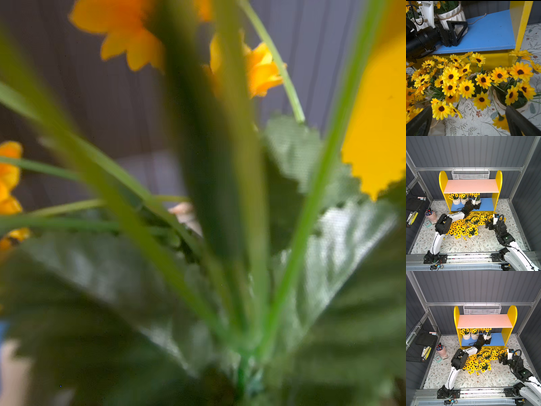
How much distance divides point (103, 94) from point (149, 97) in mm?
43

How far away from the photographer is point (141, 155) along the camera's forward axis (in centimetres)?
28.1

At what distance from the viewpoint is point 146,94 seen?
255mm

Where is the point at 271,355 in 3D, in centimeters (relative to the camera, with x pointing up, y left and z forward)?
(-4.5, -2.2, 6.9)

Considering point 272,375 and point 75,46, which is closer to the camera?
point 272,375

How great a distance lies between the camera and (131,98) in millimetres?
251

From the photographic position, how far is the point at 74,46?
0.218m

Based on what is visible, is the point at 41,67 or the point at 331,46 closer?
the point at 41,67

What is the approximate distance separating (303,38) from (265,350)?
0.375 m

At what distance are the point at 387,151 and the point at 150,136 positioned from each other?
0.792 ft

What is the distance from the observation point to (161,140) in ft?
0.933

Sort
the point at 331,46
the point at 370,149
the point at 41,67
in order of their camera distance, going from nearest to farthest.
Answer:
the point at 370,149 < the point at 41,67 < the point at 331,46

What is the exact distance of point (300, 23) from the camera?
0.294 meters

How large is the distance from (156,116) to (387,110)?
0.228 metres

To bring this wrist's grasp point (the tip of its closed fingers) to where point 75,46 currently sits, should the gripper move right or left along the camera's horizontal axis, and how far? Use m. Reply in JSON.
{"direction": "left", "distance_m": 0.123}

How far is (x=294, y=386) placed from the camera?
0.193ft

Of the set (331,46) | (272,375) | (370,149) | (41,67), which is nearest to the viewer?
(272,375)

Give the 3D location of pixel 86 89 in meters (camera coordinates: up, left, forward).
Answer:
(0.100, 0.106, 0.233)

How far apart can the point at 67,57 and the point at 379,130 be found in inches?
10.94

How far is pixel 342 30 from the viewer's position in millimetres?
325

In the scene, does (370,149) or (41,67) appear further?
(41,67)

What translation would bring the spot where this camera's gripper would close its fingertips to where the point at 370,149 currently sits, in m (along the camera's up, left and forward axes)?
(0.096, -0.138, 0.092)

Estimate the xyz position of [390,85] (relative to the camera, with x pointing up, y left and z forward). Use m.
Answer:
(0.087, -0.148, 0.159)

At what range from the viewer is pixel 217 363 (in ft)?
0.230

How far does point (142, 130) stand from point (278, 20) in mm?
217

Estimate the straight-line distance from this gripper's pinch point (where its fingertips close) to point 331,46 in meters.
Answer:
0.413

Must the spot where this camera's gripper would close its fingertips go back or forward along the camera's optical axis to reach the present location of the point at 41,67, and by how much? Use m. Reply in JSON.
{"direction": "forward", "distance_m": 0.121}
